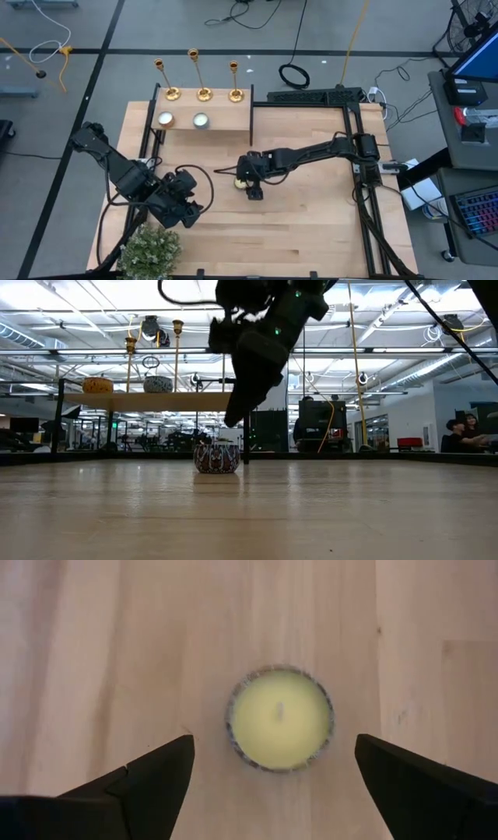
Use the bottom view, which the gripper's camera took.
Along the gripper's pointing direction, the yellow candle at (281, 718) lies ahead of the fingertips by 36 mm.
